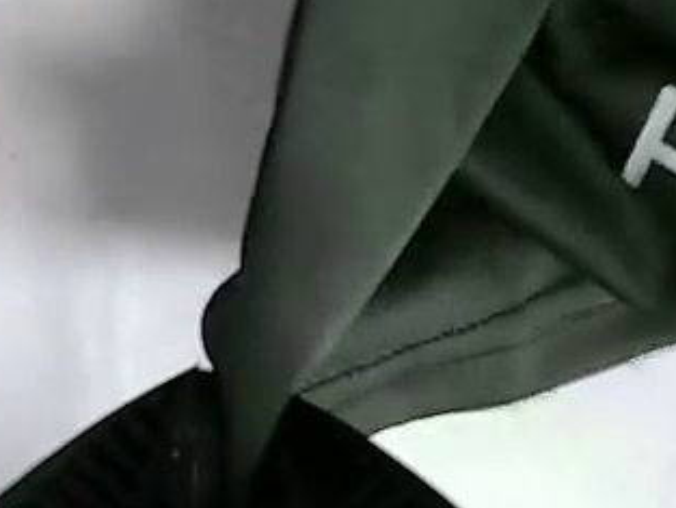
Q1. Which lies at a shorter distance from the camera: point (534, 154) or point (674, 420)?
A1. Point (534, 154)

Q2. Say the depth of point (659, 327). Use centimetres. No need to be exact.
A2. 18 cm

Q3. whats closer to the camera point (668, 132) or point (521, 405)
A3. Point (668, 132)

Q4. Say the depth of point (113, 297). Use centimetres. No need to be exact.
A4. 18 cm

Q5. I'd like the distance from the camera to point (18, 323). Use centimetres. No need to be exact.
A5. 18 cm

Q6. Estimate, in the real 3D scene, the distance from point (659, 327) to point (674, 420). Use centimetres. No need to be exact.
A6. 3 cm

